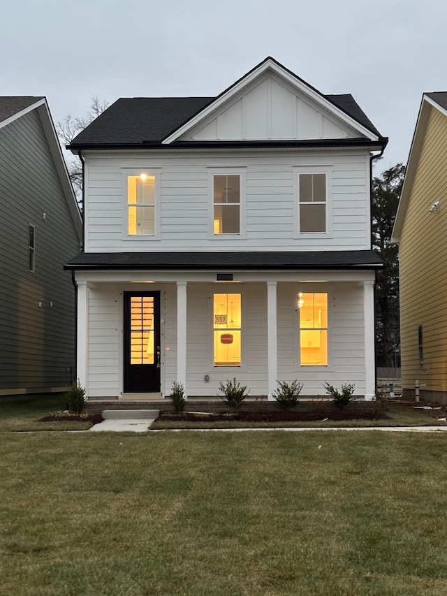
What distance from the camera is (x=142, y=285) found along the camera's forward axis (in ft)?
44.9

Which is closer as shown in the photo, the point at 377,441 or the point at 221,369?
the point at 377,441

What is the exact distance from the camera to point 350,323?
44.3 feet

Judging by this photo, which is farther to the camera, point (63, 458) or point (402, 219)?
point (402, 219)

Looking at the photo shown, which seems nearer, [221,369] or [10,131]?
[221,369]

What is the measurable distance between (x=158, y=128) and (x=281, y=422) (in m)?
7.52

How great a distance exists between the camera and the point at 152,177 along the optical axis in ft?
45.1

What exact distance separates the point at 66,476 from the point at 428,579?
3886 millimetres

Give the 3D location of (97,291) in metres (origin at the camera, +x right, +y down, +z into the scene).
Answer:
(-2.70, -0.13, 13.65)

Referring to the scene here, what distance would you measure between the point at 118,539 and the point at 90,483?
177cm

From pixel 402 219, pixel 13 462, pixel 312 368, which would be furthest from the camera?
pixel 402 219

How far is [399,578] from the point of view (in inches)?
149

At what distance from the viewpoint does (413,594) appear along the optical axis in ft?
11.6

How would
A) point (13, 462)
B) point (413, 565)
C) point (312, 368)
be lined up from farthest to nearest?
point (312, 368), point (13, 462), point (413, 565)

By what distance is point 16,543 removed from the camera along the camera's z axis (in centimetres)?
437

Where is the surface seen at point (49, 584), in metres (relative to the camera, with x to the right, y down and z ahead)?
(-1.00, 1.65, 3.67)

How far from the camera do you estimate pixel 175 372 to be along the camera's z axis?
13.4 m

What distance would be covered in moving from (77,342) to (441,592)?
10.1 meters

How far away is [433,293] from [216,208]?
6.78m

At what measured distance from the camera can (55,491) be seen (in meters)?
5.85

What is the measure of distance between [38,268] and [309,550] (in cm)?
1589

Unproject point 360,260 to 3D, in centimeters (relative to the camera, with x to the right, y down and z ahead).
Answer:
(274, -75, 1271)

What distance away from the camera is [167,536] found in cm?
454
